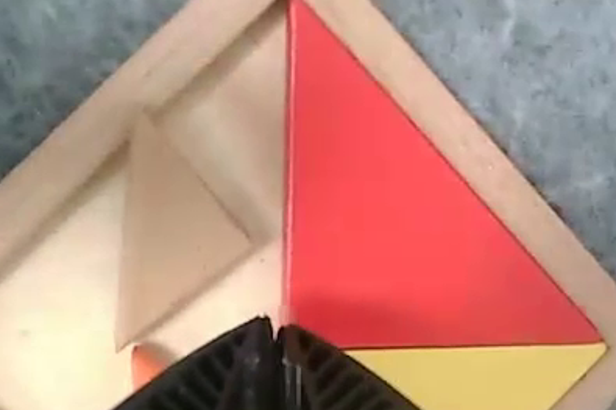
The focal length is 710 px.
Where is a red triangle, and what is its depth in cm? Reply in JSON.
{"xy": [400, 261], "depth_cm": 14.2}
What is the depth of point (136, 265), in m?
0.14
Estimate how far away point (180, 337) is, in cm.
14.4
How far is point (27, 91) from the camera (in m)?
0.13
